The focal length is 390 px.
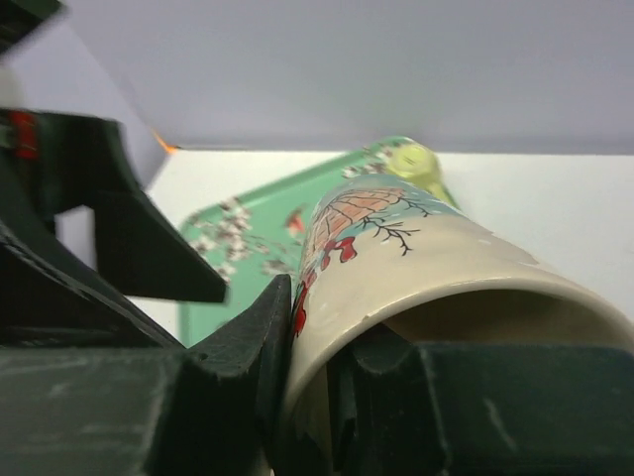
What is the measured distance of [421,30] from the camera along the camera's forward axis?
1.678 feet

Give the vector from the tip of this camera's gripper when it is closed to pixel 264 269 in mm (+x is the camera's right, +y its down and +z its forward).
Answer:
(-77, 32, 461)

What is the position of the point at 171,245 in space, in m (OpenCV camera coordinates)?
(-0.081, 0.005, 0.220)

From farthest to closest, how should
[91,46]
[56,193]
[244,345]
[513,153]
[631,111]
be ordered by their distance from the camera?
[91,46], [513,153], [631,111], [56,193], [244,345]

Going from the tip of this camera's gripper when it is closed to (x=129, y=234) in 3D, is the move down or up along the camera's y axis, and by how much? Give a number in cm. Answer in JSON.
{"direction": "up", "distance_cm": 2.0}

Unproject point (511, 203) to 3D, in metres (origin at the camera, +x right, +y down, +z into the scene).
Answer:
(0.285, -0.047, 0.561)

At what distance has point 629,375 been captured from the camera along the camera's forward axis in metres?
0.034

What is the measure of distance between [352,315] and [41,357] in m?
0.061

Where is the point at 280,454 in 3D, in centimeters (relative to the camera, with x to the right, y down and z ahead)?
(-0.8, 5.0, 8.9)

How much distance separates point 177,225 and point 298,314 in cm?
66.8

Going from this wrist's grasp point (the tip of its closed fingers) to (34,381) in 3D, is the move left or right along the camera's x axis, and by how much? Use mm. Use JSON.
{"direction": "left", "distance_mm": 20}

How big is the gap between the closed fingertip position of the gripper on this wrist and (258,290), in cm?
45.4

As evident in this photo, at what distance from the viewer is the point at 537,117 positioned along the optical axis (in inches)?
22.28

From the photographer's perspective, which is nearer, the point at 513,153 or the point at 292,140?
the point at 513,153

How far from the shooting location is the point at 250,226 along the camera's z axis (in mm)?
671

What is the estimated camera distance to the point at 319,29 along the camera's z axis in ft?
1.815

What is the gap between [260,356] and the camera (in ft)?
0.241

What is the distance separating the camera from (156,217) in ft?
0.712

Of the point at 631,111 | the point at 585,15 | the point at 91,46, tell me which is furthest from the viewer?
the point at 91,46

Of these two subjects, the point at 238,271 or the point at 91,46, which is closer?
the point at 238,271

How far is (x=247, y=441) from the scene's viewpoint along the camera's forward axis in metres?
0.061

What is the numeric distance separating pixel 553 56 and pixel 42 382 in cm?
61.0

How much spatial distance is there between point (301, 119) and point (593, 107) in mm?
449

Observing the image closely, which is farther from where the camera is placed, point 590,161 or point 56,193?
point 590,161

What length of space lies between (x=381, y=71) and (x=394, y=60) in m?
0.027

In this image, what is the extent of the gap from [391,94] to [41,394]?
64.2 centimetres

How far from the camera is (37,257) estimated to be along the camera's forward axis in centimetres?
12.6
